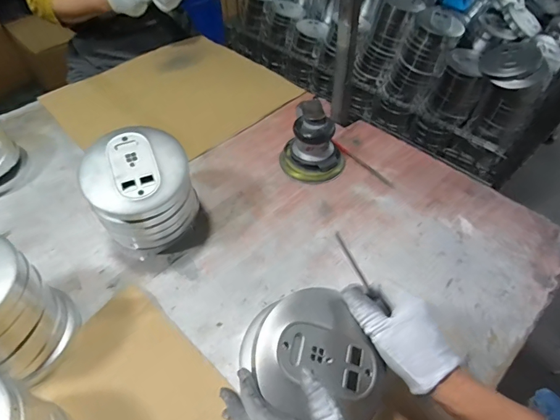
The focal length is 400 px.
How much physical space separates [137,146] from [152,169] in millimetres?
43

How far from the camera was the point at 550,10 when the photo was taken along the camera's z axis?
115.7cm

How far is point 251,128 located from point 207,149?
0.357ft

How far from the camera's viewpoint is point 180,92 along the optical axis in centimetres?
86.1

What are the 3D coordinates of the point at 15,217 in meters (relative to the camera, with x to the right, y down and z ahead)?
(-0.431, 0.012, 0.646)

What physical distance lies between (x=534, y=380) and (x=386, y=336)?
3.376ft

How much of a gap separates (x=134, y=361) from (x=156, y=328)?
0.05 m

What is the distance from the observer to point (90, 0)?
36.32 inches

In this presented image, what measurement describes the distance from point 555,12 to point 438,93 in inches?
16.92

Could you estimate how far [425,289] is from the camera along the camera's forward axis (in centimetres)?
54.2

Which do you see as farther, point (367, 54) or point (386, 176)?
point (367, 54)

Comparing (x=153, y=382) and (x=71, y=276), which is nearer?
(x=153, y=382)

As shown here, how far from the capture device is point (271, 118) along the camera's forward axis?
817 mm

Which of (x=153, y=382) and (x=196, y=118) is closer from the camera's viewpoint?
(x=153, y=382)

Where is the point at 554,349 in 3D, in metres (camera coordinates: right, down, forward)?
(0.809, 0.412, 1.164)

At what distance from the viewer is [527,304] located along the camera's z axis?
0.53m

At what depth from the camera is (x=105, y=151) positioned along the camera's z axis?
51.2 cm

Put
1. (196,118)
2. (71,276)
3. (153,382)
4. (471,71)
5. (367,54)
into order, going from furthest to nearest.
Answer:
(367,54)
(471,71)
(196,118)
(71,276)
(153,382)

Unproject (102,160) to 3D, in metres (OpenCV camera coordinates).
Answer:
(-0.227, -0.063, 0.504)

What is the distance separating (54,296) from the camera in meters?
0.51

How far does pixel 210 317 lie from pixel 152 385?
0.10 m

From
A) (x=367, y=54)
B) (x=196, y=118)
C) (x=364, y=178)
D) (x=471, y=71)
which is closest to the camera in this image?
(x=364, y=178)

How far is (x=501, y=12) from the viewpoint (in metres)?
1.11
